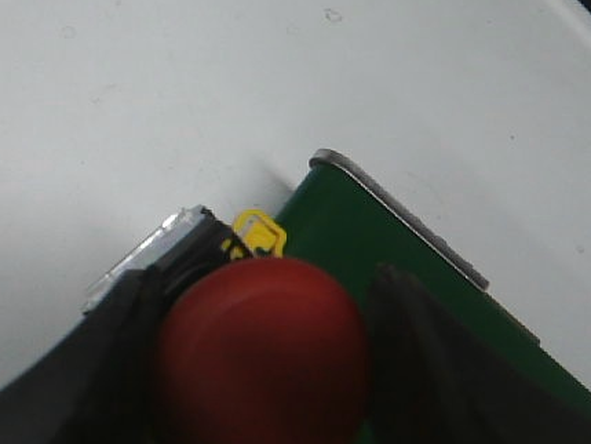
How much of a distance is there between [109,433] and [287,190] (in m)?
0.229

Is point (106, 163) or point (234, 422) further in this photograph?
point (106, 163)

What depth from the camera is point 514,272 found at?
0.353m

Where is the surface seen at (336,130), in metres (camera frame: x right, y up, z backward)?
(0.020, 0.044, -0.324)

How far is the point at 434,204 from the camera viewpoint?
0.340m

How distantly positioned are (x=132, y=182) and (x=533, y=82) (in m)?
0.223

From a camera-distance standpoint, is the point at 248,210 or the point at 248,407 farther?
the point at 248,210

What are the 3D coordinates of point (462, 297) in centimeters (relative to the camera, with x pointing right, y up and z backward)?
(6.2, -2.8, -25.9)

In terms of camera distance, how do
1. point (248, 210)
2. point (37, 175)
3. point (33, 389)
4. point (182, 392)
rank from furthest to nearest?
point (248, 210) > point (37, 175) > point (182, 392) > point (33, 389)

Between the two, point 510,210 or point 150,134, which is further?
point 510,210

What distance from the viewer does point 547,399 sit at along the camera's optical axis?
0.085 meters

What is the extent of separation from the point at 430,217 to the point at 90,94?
0.172m

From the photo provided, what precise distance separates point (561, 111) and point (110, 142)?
24.2 cm

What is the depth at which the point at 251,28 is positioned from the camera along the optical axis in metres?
0.313

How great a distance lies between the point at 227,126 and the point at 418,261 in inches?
4.25

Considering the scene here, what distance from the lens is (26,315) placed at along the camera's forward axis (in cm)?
27.0

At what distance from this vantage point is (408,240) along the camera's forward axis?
253 mm

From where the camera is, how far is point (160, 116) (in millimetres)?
294

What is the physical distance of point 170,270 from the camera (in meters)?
0.135

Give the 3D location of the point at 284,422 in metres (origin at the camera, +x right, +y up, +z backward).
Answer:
(-0.002, -0.032, -0.111)

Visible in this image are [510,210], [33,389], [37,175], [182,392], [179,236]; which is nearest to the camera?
[33,389]

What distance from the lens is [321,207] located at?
243mm
